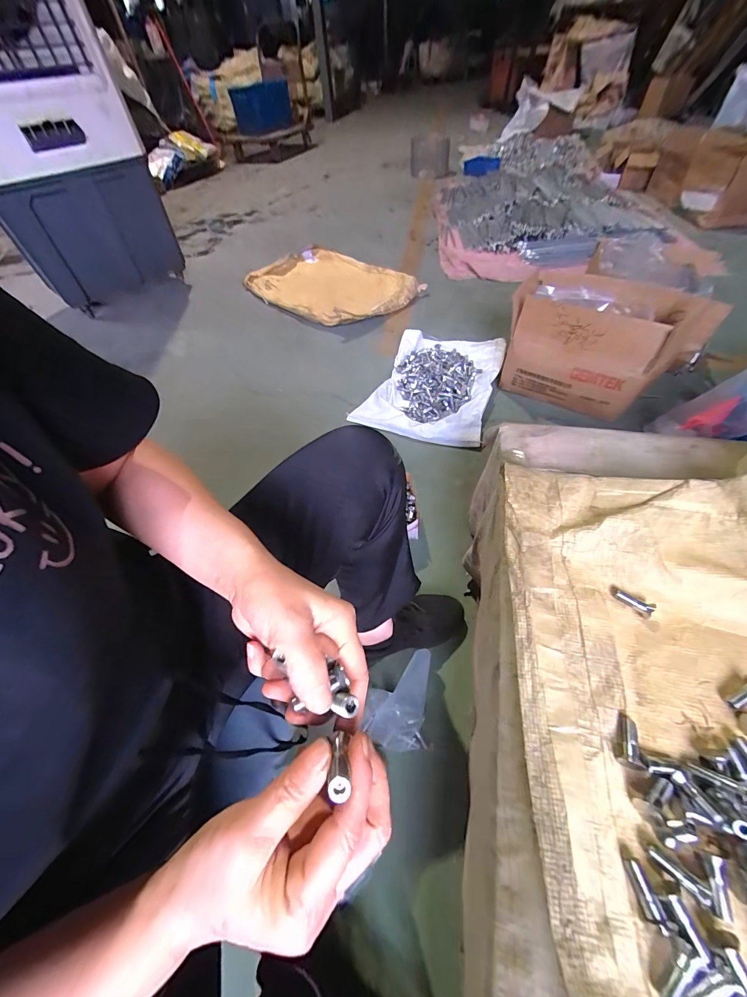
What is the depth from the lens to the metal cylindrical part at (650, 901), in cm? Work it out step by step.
Edges: (628, 857), (666, 936)
Physical span across the line of sight ≈ 6.1 cm
Span in pixels = √((666 − 628)² + (936 − 857)²) = 88 px
Focal length ≈ 350 px
Distance from the camera = focal length × physical span ÷ span in pixels = 350 × 6.1 ÷ 88 = 24.3 cm
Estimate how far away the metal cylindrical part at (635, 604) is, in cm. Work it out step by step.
Edges: (610, 592), (654, 613)
Physical span across the line of sight ≈ 5.1 cm
Span in pixels = √((654 − 610)² + (613 − 592)²) = 49 px
Distance from the camera = focal length × physical span ÷ span in pixels = 350 × 5.1 ÷ 49 = 36.4 cm
